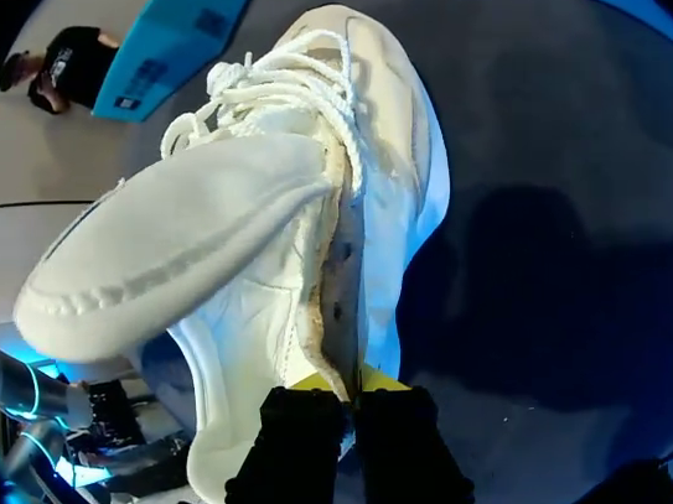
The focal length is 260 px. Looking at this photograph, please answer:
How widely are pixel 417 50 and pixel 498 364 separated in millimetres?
207

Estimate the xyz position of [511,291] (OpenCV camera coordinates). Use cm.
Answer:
(9.2, 2.0, 11.5)

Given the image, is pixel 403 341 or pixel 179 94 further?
pixel 179 94

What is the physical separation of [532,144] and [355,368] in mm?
144

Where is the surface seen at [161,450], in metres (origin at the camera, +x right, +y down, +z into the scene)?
(-1.560, 1.668, 1.366)

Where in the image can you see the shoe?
[307, 209]

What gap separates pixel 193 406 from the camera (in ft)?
1.023

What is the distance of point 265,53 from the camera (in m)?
0.206

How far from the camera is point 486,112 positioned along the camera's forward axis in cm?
11.6

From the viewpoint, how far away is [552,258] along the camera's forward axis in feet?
0.335

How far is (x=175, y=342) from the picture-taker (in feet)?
1.030

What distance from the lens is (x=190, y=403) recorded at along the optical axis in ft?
1.044

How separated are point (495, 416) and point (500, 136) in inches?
6.56

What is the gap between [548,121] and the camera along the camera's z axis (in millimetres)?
96

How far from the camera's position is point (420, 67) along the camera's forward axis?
0.437 ft

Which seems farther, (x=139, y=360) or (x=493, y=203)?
(x=139, y=360)

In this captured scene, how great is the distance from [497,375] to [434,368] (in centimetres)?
4.0
